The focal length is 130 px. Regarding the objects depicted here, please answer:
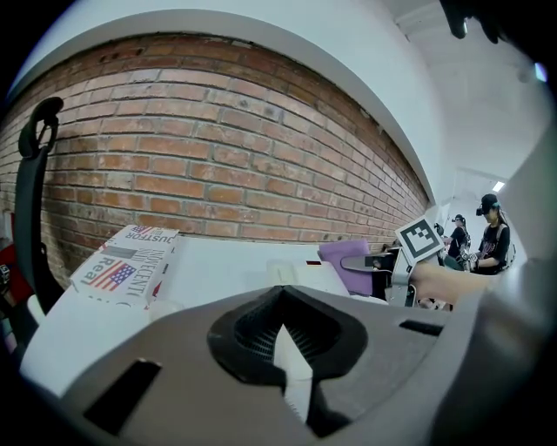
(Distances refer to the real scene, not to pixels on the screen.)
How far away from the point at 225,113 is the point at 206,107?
62 millimetres

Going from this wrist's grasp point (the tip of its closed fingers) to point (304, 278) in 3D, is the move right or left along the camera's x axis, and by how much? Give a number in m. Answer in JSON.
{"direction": "right", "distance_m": 0.039}

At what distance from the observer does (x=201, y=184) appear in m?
0.36

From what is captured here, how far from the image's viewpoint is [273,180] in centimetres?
44.0

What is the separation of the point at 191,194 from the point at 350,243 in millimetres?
455

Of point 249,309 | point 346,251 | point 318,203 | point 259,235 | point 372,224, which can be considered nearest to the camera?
point 249,309

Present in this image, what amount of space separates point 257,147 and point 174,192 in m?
0.29

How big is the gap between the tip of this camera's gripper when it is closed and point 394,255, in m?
0.20

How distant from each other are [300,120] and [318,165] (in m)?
0.18

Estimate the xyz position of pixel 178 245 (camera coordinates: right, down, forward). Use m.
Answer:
(-0.294, 0.067, 0.326)

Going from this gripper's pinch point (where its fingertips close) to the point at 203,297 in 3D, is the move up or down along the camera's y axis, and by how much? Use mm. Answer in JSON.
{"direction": "down", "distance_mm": 86}

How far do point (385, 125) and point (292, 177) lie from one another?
23.57 inches

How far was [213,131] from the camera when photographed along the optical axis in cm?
32.1

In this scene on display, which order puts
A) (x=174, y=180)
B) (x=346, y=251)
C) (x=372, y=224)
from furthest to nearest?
(x=372, y=224) > (x=174, y=180) > (x=346, y=251)

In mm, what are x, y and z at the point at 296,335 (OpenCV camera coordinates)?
(12, 83, 78)

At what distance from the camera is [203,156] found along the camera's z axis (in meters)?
0.33

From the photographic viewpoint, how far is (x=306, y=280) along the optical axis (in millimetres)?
236

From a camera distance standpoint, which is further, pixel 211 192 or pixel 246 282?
pixel 211 192

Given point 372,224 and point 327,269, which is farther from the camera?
point 372,224

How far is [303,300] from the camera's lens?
7.7 centimetres

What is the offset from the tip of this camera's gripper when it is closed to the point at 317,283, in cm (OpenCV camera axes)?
(6.4, 6.5, 12.5)

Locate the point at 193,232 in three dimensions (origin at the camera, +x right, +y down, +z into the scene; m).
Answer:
(-0.285, 0.033, 0.391)

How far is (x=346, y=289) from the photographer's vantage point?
0.779ft

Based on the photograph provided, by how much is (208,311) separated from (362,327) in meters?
0.08

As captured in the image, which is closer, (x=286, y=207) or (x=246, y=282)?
(x=246, y=282)

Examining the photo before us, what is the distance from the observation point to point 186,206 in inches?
14.17

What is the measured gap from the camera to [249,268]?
1.069ft
